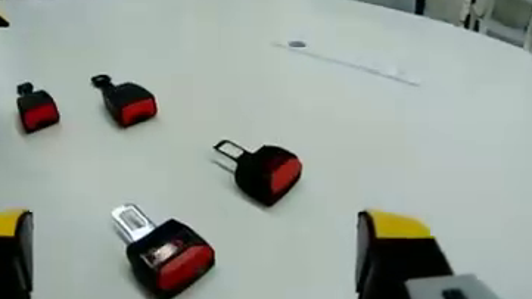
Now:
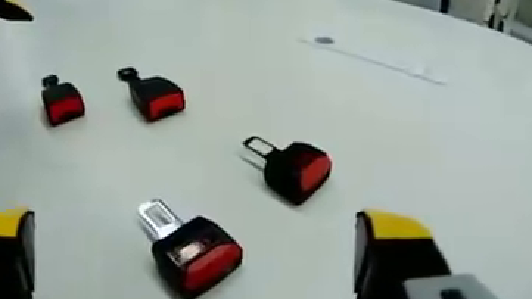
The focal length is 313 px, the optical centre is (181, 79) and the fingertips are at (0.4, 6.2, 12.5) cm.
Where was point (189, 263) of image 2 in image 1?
[163, 265]
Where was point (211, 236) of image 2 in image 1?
[183, 238]
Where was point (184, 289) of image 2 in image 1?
[159, 290]
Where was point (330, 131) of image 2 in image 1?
[301, 134]
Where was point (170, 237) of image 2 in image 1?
[143, 240]
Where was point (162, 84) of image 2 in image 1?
[135, 90]
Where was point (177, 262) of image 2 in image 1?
[151, 264]
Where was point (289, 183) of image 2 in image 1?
[260, 185]
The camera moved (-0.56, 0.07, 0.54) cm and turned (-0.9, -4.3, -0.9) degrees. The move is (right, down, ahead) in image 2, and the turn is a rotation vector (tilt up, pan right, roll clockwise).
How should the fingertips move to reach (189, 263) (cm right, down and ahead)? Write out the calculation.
Same point in image 1: (163, 265)
Lens distortion: too large to triangulate
Depth ≈ 16.9 cm
Right of the camera ≈ 0.5 cm
Down from the camera ≈ 11.4 cm
Offset = (right, down, depth) - fingertips = (0.5, 11.4, 16.9) - (0.4, 6.2, 12.5) = (0.1, 5.2, 4.4) cm
Between the fingers? no
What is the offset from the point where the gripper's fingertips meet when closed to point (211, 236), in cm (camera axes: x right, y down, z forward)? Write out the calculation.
Same point in image 1: (183, 238)
Lens distortion: too large to triangulate
Depth ≈ 18.8 cm
Right of the camera ≈ 2.0 cm
Down from the camera ≈ 10.4 cm
Offset = (right, down, depth) - fingertips = (2.0, 10.4, 18.8) - (0.4, 6.2, 12.5) = (1.6, 4.2, 6.3) cm
Between the fingers? no
